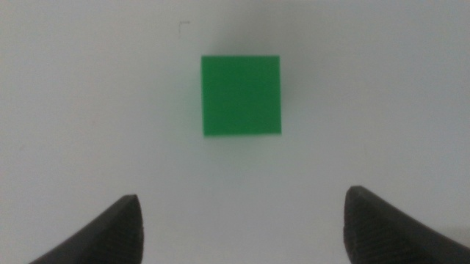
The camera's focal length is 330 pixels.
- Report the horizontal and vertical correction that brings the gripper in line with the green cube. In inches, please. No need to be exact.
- Left by 0 inches, up by 1 inch.
